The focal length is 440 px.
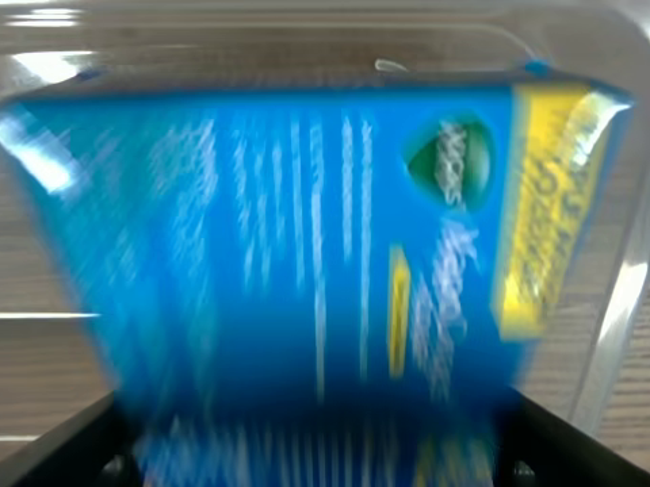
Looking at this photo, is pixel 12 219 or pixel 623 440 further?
pixel 623 440

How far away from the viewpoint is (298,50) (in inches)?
6.03

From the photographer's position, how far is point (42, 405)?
22.4 cm

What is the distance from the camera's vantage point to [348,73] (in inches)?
6.14

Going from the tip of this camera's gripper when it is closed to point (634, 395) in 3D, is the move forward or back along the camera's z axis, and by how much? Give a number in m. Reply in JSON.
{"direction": "forward", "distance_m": 0.124}

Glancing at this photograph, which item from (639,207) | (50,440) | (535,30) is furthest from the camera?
(639,207)

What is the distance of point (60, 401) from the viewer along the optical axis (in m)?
0.223

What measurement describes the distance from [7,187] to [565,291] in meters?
0.238

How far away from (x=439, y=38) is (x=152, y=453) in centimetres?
14.9

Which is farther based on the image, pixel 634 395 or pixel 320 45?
pixel 634 395

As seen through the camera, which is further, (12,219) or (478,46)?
(12,219)

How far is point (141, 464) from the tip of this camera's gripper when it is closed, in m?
0.037

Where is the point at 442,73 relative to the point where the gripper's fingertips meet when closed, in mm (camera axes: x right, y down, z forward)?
(42, -95, 61)

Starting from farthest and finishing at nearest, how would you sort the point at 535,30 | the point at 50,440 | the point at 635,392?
1. the point at 635,392
2. the point at 535,30
3. the point at 50,440

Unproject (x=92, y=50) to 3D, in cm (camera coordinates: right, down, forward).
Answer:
(-8.2, -6.8, 15.4)

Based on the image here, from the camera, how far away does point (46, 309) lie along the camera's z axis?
0.199m

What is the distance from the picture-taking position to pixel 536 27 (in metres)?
0.150

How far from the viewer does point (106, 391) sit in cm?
22.0

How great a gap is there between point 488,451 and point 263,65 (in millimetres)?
136

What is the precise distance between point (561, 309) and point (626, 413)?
0.081m

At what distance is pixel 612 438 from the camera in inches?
9.11

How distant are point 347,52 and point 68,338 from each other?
0.179 meters

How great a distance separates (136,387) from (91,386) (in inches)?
6.80

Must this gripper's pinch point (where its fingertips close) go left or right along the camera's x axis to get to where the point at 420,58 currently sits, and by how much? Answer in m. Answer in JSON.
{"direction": "right", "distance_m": 0.034}

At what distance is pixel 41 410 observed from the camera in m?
0.226

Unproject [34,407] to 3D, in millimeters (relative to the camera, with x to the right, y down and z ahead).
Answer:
(-150, 85, 225)

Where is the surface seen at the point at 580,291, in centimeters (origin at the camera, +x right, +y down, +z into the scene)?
(11.3, 2.1, 19.3)
